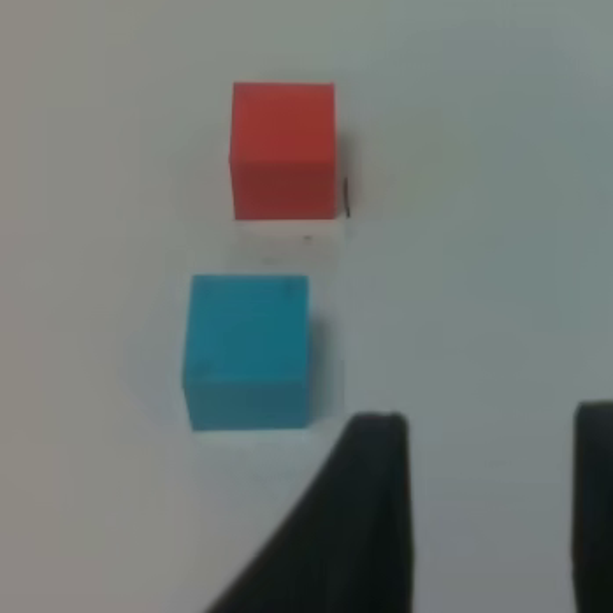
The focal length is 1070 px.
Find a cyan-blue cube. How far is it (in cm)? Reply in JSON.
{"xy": [246, 352], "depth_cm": 35.7}
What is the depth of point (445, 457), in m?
0.380
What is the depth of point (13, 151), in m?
0.445
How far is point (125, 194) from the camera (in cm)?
43.8
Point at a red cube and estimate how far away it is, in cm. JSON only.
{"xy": [281, 143], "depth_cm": 41.0}
